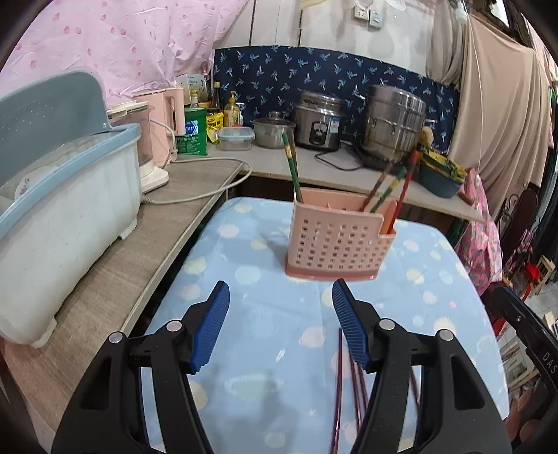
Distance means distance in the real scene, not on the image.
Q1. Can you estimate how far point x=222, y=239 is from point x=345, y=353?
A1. About 12.6 inches.

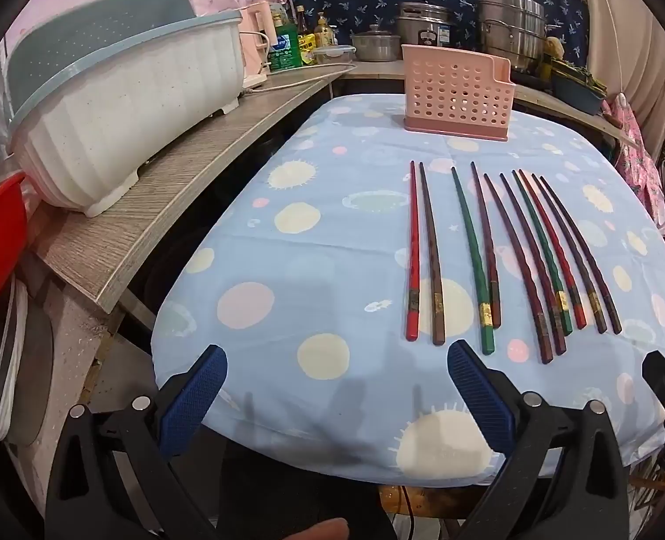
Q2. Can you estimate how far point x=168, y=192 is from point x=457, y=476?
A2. About 13.2 inches.

